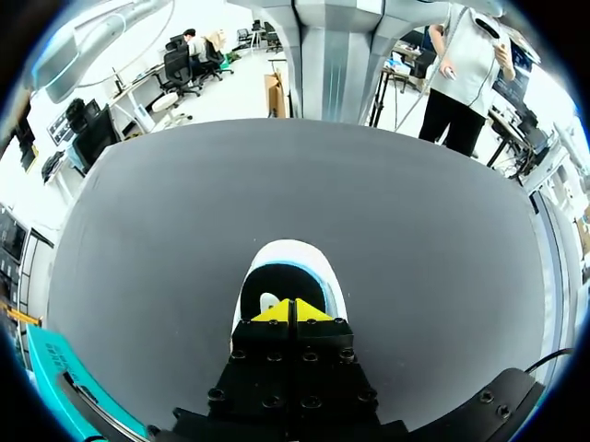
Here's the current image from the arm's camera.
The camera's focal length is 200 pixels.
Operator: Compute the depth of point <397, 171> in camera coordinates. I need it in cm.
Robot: 30.7 cm
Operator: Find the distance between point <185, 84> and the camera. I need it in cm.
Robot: 206.1 cm
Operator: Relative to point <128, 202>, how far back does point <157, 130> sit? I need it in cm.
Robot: 159.9 cm
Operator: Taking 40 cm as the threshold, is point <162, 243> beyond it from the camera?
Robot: no
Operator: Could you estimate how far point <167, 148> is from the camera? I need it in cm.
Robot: 37.7 cm
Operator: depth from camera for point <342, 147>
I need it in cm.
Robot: 33.7 cm
